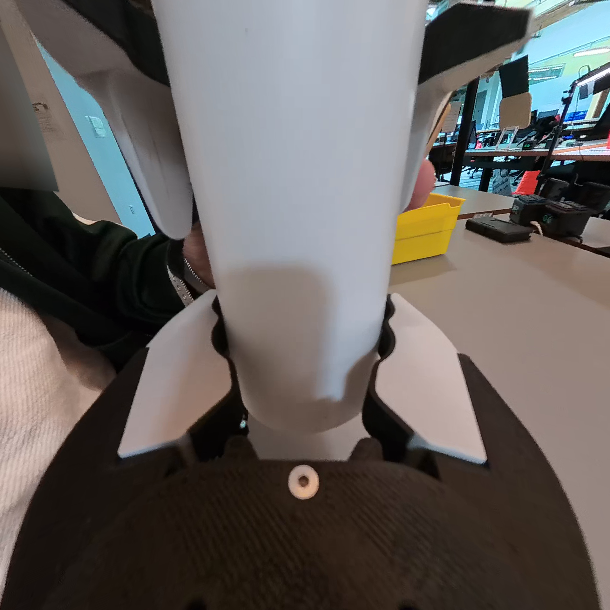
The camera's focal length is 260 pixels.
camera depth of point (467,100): 126.9 cm
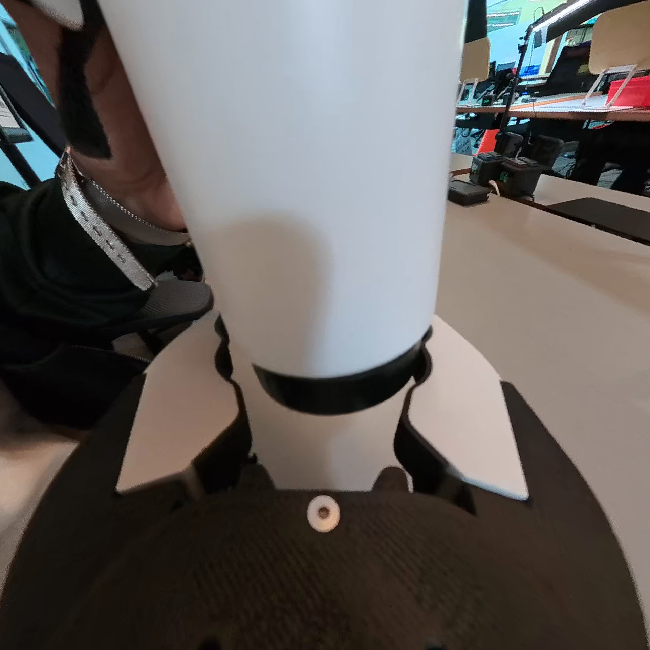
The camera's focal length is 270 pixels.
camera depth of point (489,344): 25.6 cm
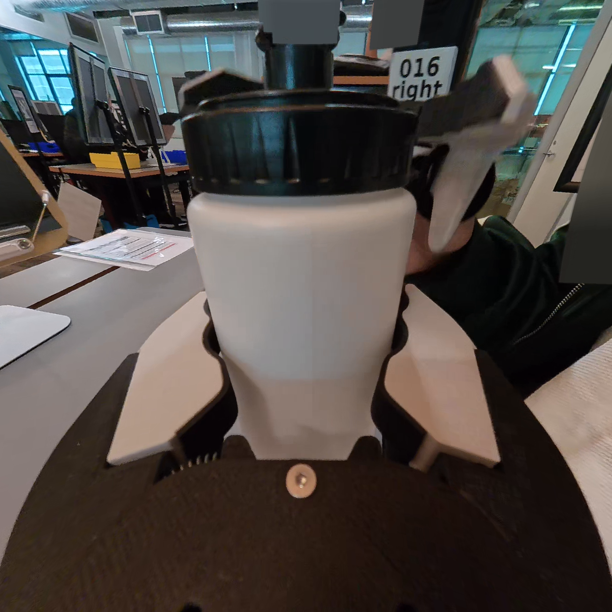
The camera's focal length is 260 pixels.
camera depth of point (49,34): 495.9 cm
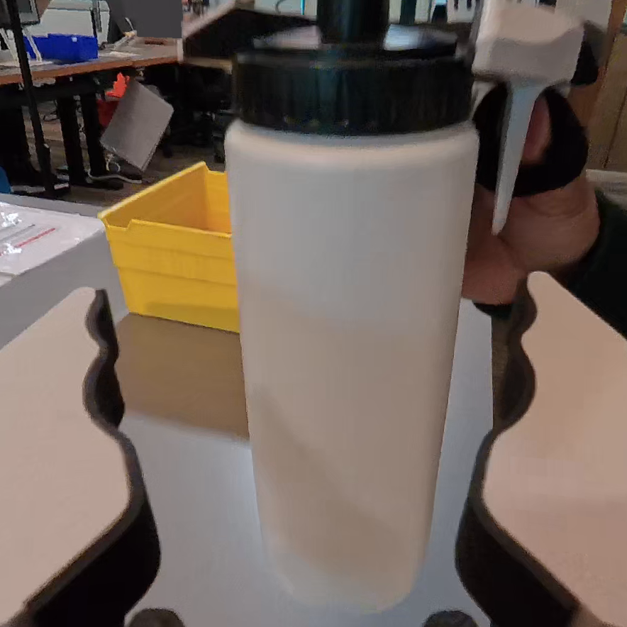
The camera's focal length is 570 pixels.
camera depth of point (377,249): 14.6 cm
